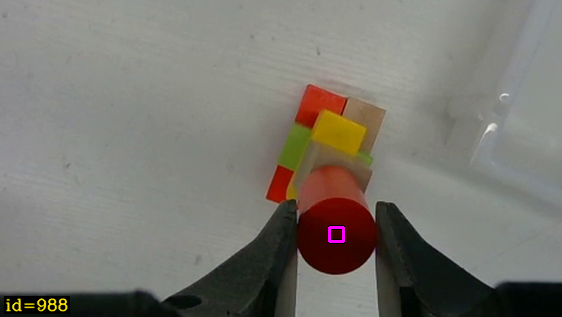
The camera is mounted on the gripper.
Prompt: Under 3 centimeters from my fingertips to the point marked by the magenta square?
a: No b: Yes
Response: b

